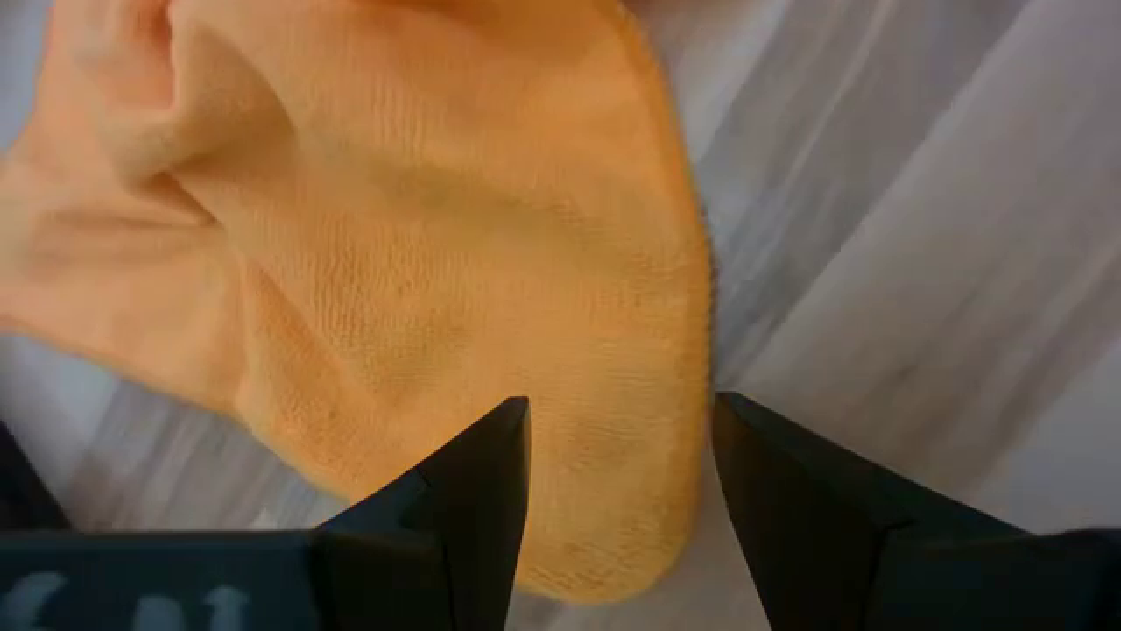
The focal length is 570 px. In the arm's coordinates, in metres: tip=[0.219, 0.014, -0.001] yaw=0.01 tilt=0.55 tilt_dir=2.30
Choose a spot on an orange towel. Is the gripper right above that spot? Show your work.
Orange towel: at (352, 218)
Going straight down, the gripper lands at: (632, 415)
Error right in the image ≈ -0.072 m
Error up in the image ≈ 0.048 m
Image right, in the arm's axes = (cos(yaw), sin(yaw)) = (cos(0.01), sin(0.01)) = (1.000, 0.010)
Image up, in the arm's axes = (-sin(yaw), cos(yaw)) = (-0.010, 1.000)
Move = error right · image right + error up · image up = -0.072 · (1.000, 0.010) + 0.048 · (-0.010, 1.000) = (-0.072, 0.047) m
New position = tip + move = (0.219, 0.014) + (-0.072, 0.047) = (0.147, 0.061) m
Length of the move = √((-0.072)² + 0.047²) = 0.086 m
Lined up (within 0.02 m)? 0.086 ≥ 0.02, so no
